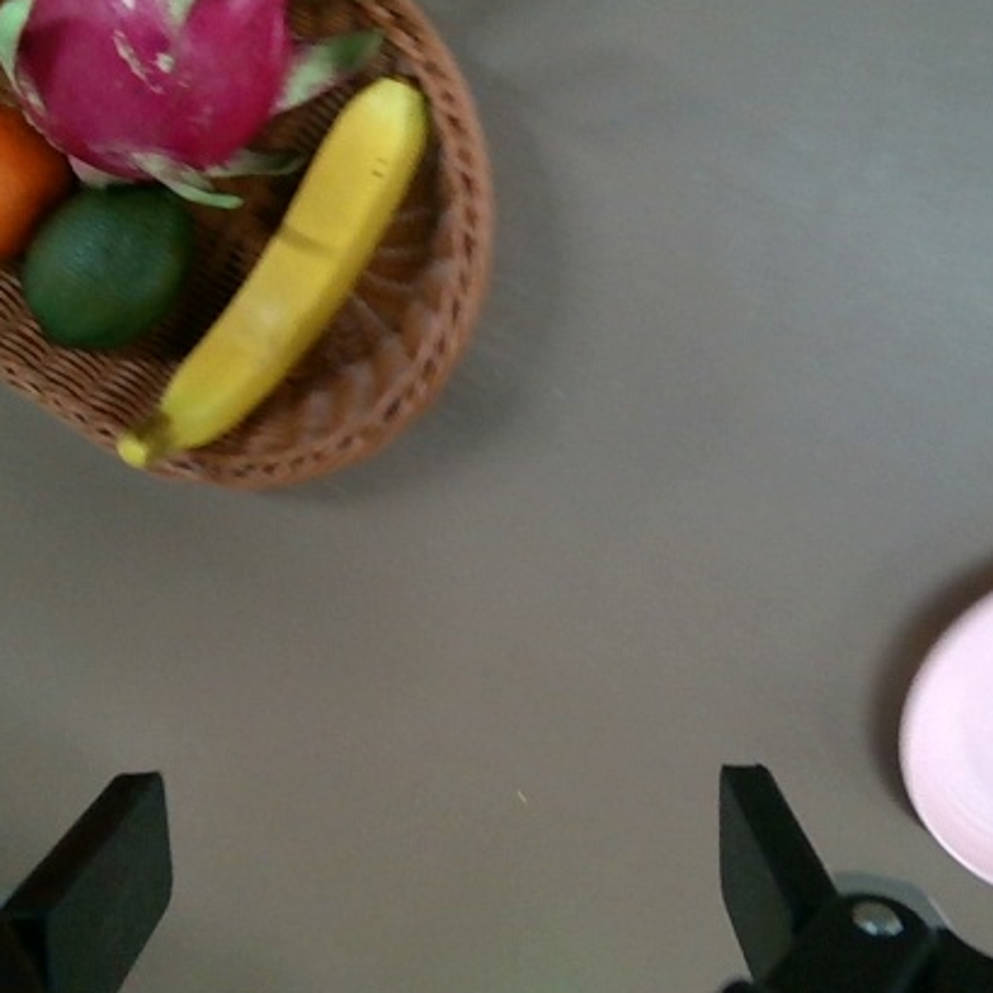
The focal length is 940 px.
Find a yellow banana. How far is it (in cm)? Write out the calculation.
Location: (347, 199)
Opposite edges: (178, 449), (418, 94)
Size in pixels = √((418 - 178)² + (449 - 94)²) = 429 px
Physical size ≈ 18.3 cm
Depth = focal length × physical size / size in pixels = 940 × 18.3 / 429 = 40.1 cm
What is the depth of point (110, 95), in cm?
33.8
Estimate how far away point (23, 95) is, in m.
0.348
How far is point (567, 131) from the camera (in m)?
0.437
